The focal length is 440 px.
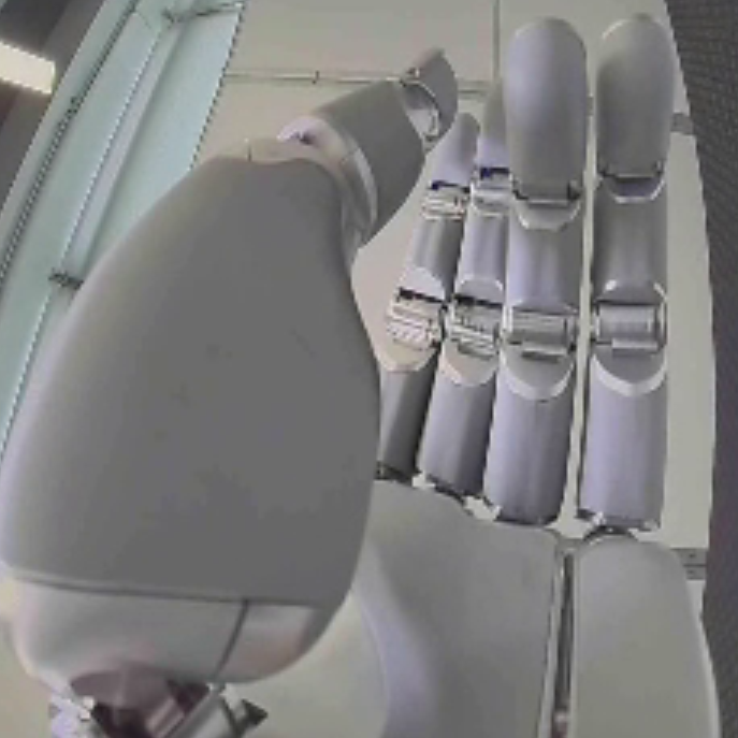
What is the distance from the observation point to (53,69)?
1.068 m

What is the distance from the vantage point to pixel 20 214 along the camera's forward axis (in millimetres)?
1237

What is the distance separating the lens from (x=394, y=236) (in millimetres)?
969

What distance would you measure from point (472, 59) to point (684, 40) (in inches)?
33.90

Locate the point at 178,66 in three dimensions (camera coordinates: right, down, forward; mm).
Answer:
(-838, -1033, 1592)

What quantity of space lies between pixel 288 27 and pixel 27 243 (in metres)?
1.166

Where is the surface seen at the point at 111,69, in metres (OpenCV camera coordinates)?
(-1.116, -0.982, 1.471)

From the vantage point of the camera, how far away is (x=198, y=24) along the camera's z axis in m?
1.616

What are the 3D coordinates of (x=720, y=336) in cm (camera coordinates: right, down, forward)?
(29.1, -0.3, 30.4)

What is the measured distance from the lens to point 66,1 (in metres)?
1.359

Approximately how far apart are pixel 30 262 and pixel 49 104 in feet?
1.597

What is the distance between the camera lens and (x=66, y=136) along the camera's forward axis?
52.90 inches

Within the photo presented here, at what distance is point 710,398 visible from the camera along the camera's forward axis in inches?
33.99

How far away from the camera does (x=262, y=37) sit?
50.56 inches

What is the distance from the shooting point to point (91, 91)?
140.5 cm
